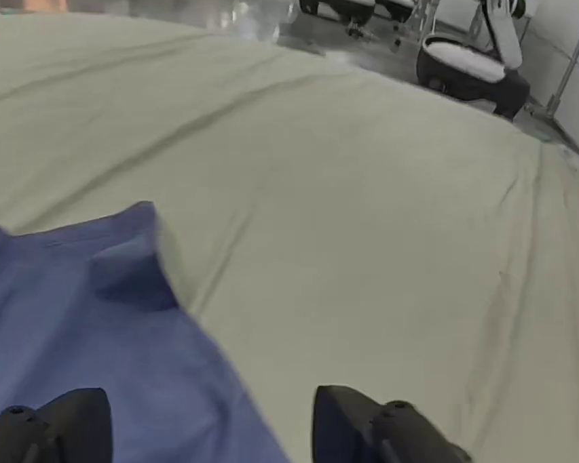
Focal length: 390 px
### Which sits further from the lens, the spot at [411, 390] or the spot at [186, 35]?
The spot at [186, 35]

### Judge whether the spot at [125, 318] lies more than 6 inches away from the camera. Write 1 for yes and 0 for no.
1

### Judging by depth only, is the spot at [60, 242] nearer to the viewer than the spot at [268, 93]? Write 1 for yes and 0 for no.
1

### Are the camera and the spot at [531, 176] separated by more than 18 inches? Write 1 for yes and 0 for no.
1

